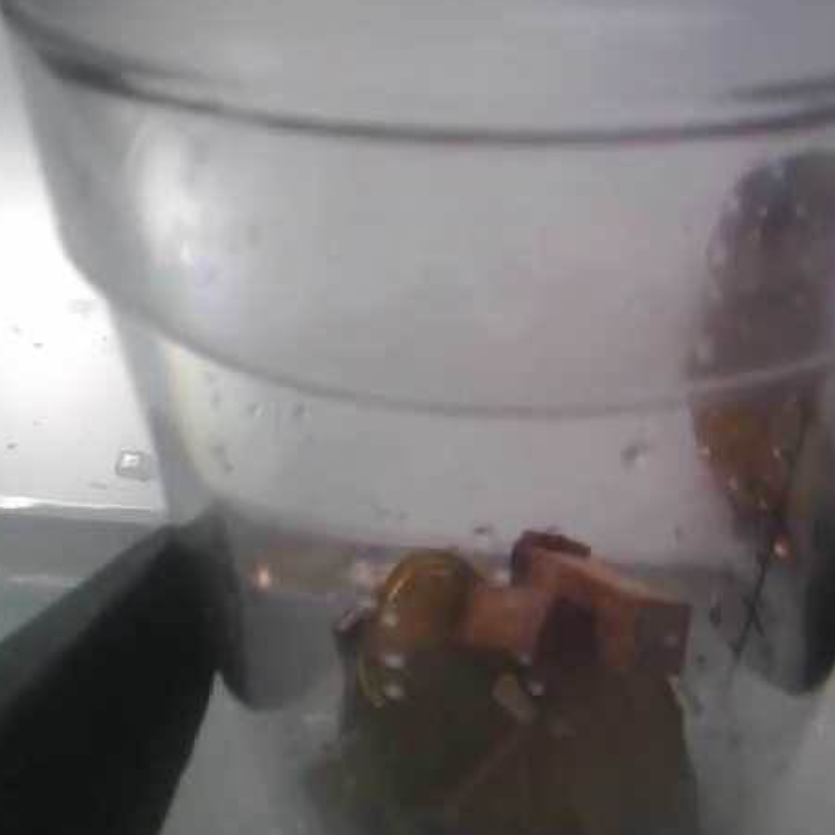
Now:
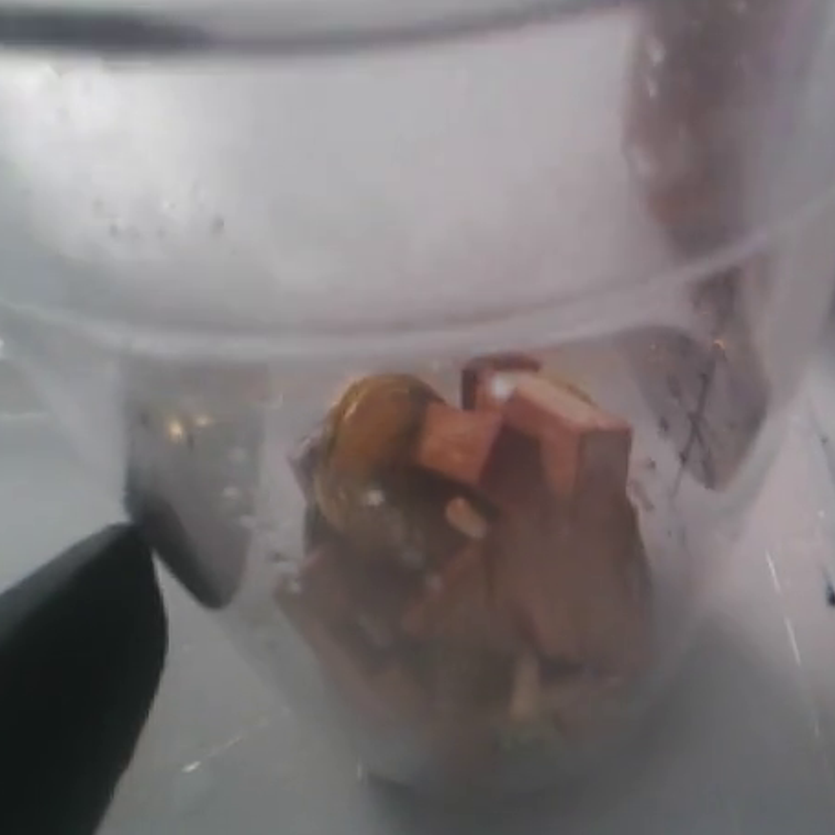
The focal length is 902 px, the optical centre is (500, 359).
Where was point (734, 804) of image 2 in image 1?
out of view
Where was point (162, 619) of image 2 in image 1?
on the gripper
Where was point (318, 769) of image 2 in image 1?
out of view
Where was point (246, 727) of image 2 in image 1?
out of view
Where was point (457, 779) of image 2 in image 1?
out of view
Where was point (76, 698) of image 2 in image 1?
on the gripper
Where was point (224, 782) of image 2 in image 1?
out of view
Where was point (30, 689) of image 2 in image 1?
on the gripper
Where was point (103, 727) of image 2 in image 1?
on the gripper
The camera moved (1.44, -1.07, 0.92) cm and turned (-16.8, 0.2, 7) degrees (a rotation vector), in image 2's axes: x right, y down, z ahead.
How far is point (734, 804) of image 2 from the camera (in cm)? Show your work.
In image 1: out of view, so can't triangulate
Depth: about 15.5 cm
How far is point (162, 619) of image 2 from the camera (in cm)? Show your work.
In image 1: it moves with the camera, so can't triangulate
Depth: about 12.3 cm
